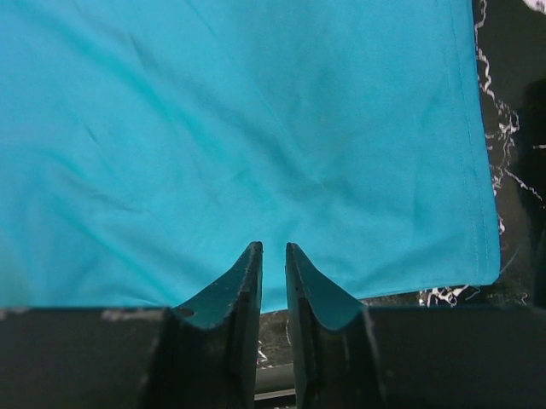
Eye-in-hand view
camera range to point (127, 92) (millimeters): 249
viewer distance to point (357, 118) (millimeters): 239
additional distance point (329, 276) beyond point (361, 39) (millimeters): 44
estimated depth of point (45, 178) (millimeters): 268
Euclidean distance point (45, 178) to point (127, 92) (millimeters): 100
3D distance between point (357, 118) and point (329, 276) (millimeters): 124
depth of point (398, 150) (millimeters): 241
